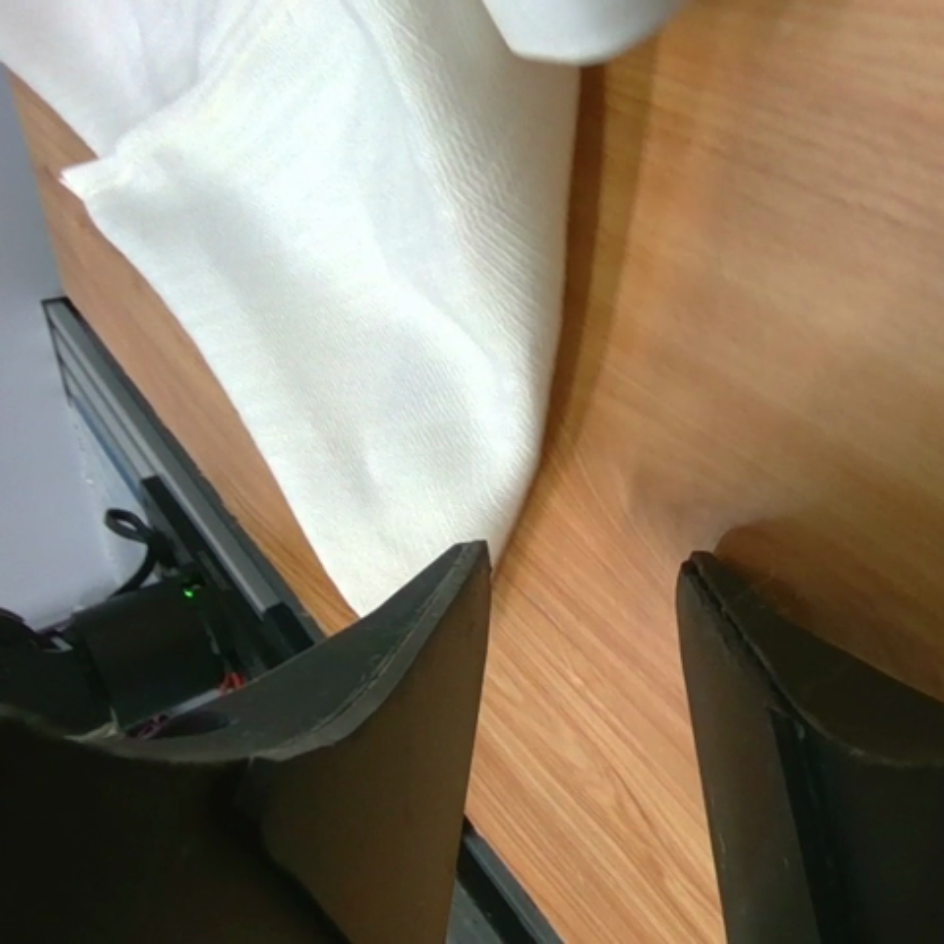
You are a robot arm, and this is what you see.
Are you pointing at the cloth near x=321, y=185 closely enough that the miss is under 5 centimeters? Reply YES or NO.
NO
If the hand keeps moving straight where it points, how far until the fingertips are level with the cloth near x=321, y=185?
0.100 meters
